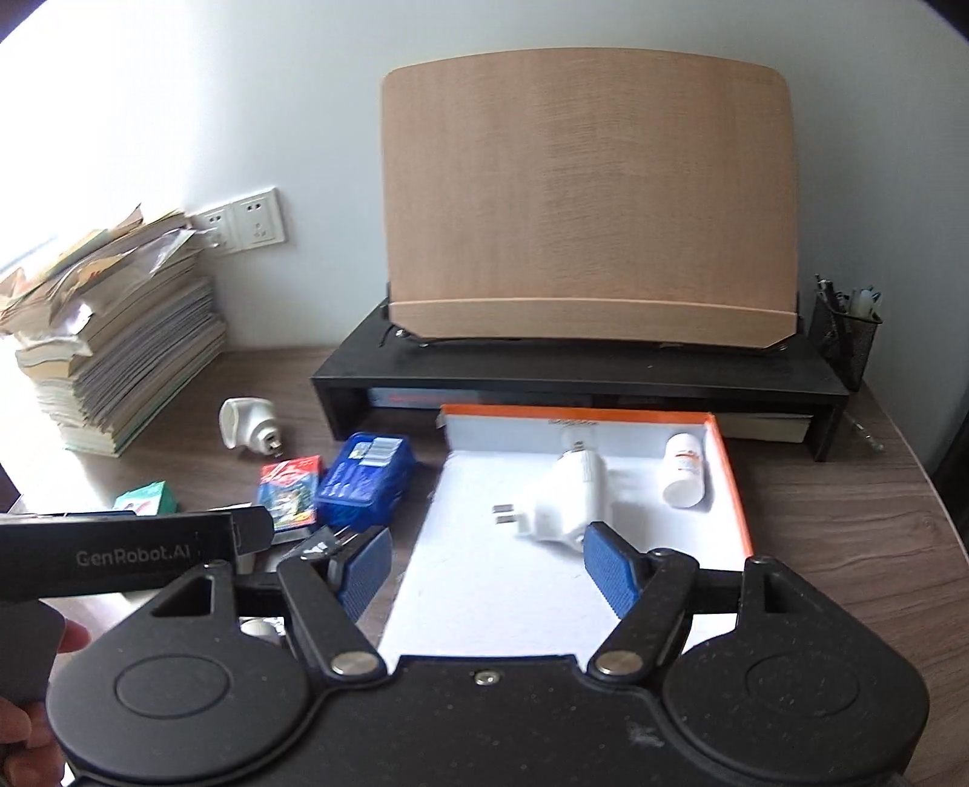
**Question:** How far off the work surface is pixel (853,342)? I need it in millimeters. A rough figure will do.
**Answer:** 64 mm

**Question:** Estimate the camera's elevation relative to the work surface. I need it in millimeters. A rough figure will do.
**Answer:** 262 mm

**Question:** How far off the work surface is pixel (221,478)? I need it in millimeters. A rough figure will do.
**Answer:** 0 mm

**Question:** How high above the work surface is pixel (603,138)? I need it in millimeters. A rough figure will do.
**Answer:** 255 mm

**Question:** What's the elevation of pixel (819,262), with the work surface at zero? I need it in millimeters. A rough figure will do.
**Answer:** 130 mm

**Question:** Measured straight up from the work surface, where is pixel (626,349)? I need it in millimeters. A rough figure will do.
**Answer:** 76 mm

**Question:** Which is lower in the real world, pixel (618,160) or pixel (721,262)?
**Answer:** pixel (721,262)

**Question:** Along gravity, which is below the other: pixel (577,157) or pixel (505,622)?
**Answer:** pixel (505,622)

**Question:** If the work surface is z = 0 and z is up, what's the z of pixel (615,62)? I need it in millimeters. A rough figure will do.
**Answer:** 330 mm

